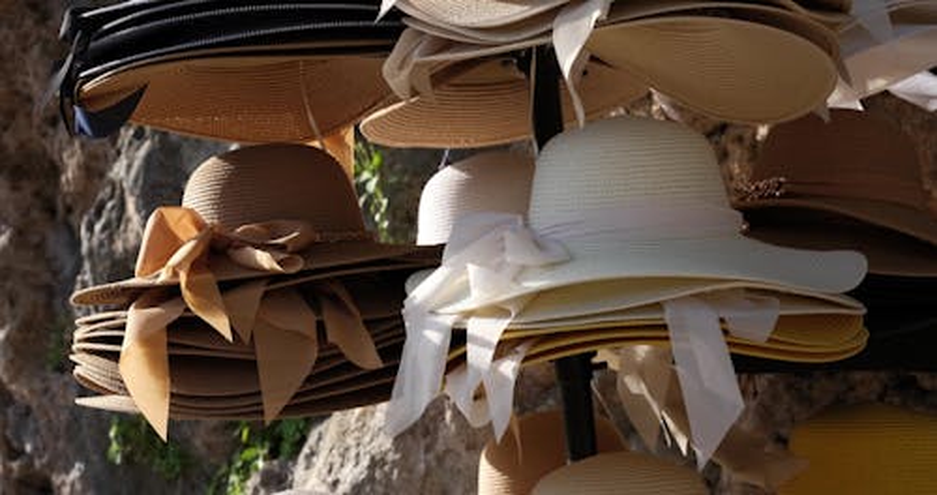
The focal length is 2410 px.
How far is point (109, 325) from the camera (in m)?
2.27
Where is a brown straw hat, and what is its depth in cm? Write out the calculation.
Pixel: (270, 209)
Endpoints: (72, 299), (435, 250)
Apparent size = sqrt((435 - 72)^2 + (299 - 250)^2) = 366 px
True size ≈ 36.0 cm
Depth = focal length * true size / apparent size = 2410 * 36.0 / 366 = 237.0 cm
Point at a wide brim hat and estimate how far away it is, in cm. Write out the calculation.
Pixel: (656, 184)
Endpoints: (533, 192), (862, 263)
Apparent size = sqrt((862 - 533)^2 + (263 - 192)^2) = 337 px
True size ≈ 29.3 cm
Depth = focal length * true size / apparent size = 2410 * 29.3 / 337 = 209.5 cm
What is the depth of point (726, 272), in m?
2.01
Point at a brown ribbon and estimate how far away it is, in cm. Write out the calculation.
Pixel: (235, 308)
Endpoints: (133, 302), (360, 315)
Apparent size = sqrt((360 - 133)^2 + (315 - 302)^2) = 227 px
True size ≈ 20.8 cm
Depth = focal length * true size / apparent size = 2410 * 20.8 / 227 = 220.8 cm
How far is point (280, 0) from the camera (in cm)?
217.6
